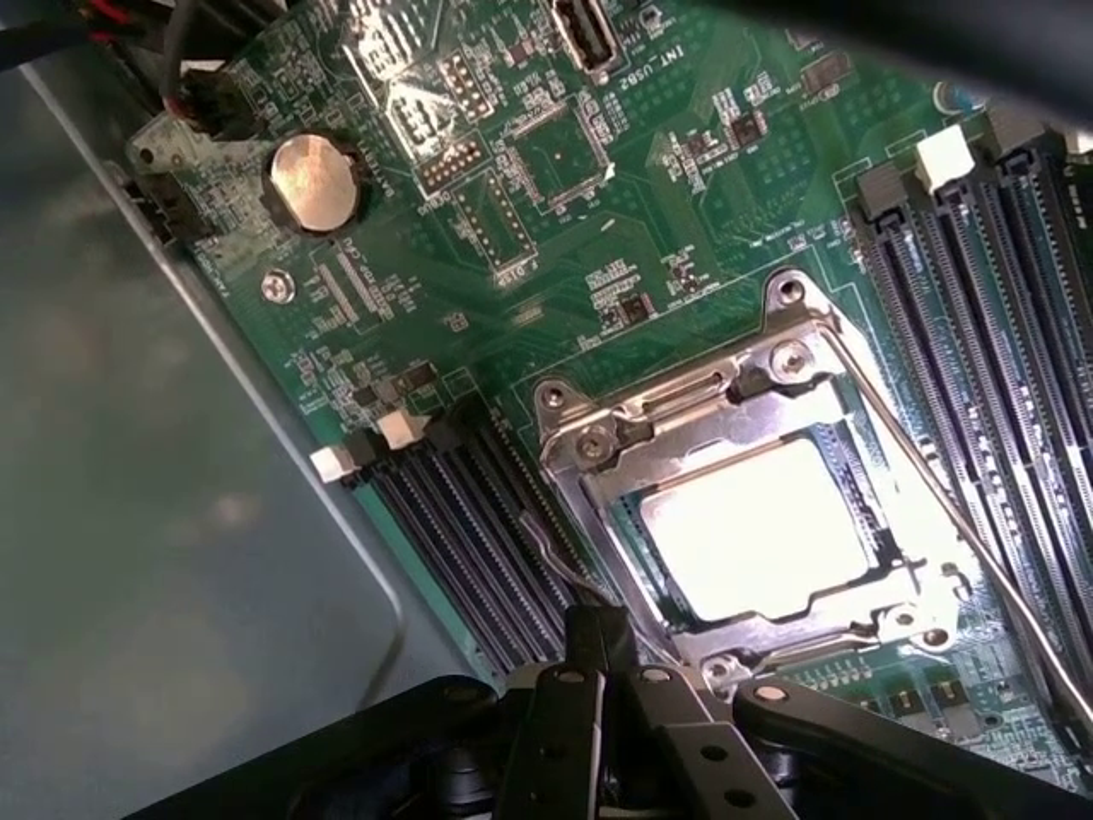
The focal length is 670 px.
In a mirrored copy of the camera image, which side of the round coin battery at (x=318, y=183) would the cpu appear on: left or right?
left
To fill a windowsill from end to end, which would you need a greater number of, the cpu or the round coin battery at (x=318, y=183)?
the round coin battery
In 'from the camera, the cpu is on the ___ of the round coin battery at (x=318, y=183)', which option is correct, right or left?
right
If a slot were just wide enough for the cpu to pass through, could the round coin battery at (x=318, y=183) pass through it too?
yes
